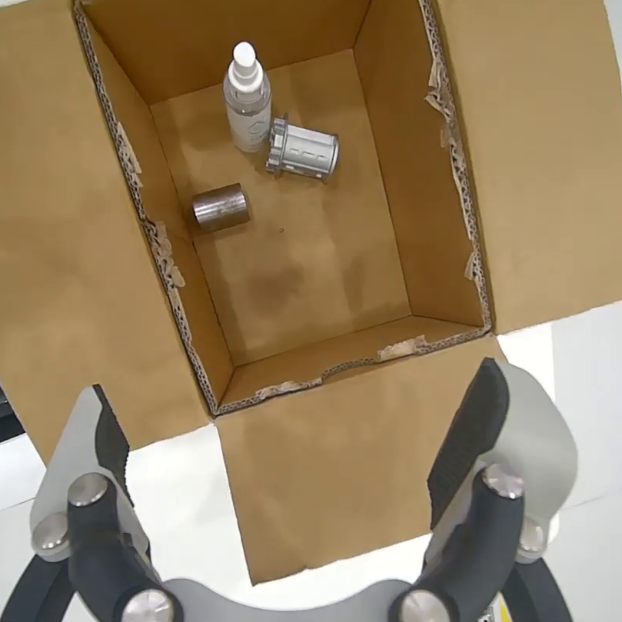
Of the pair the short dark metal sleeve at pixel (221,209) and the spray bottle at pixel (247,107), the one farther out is the short dark metal sleeve.
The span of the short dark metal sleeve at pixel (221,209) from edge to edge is 4 centimetres.
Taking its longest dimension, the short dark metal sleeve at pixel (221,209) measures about 5 centimetres.
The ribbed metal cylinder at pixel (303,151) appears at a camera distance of 35 centimetres.
